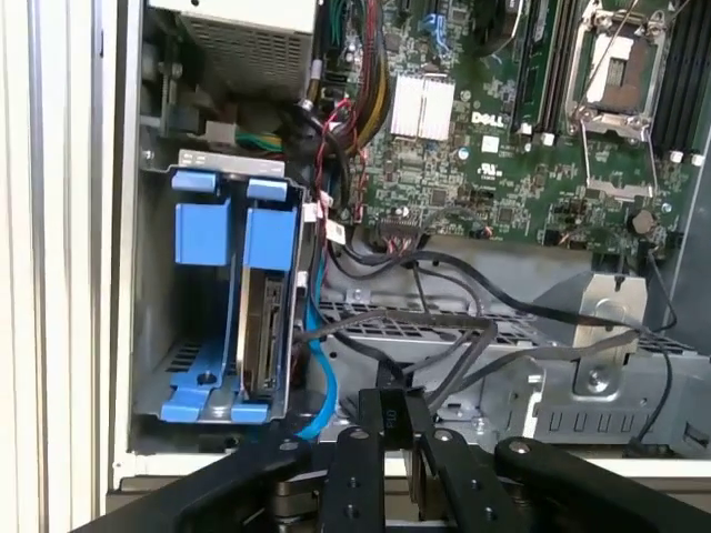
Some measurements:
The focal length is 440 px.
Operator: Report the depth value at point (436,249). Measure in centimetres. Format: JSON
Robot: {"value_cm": 36.2}
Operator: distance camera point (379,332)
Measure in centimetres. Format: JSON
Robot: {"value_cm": 28.5}
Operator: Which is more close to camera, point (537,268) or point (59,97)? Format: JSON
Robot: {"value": "point (59,97)"}
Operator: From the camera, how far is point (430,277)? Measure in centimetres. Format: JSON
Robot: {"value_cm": 36.4}
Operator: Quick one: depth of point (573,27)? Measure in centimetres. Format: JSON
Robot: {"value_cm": 33.2}
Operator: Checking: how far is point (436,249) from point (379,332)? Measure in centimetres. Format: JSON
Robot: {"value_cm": 10.9}
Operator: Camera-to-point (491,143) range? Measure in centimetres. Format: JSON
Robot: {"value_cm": 34.0}
